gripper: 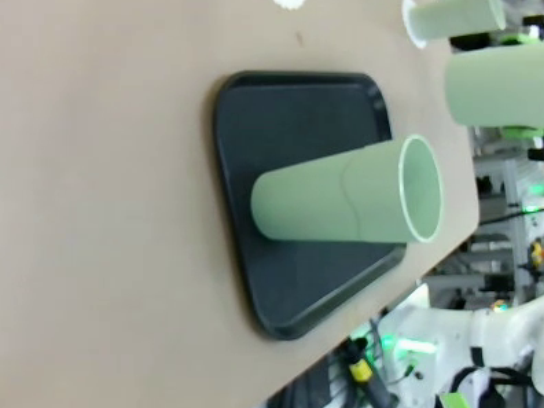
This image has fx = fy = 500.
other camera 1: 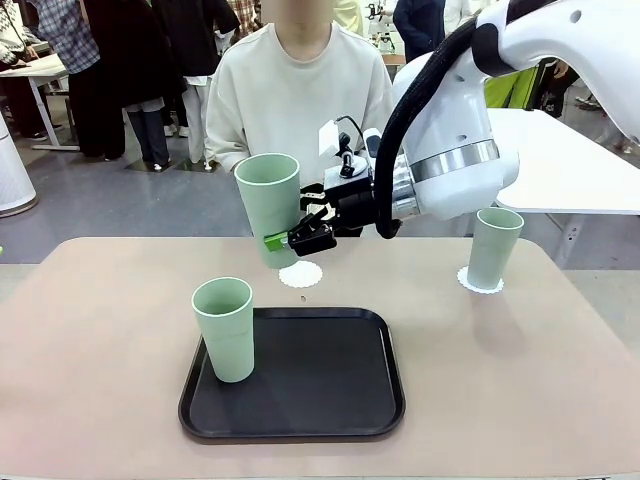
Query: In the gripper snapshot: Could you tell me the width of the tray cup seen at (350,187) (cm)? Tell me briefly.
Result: The tray cup seen at (350,187) has a width of 7.2 centimetres.
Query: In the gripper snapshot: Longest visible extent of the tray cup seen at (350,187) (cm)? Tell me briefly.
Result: Judging from the image, the tray cup seen at (350,187) is about 17.5 centimetres long.
